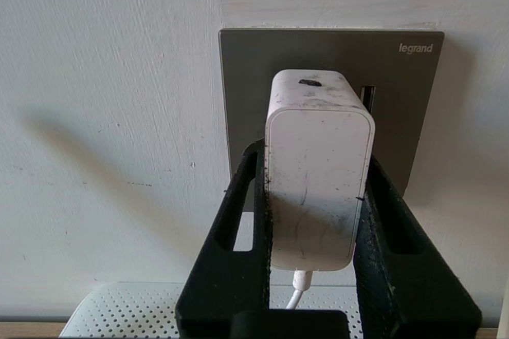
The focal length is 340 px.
Operator: If a person carried the white adapter to the dark grey wall socket, would they be moving it farther from the camera or closer to the camera?
Robot: farther
Operator: Is the white adapter broader than 1.8 cm? Yes or no?
Robot: yes
Operator: To get to the white adapter, does the dark grey wall socket need to travel up or down in the frame?
Robot: down
Operator: right or left: to end up in the horizontal centre of the frame, which way does the dark grey wall socket move?
Robot: left
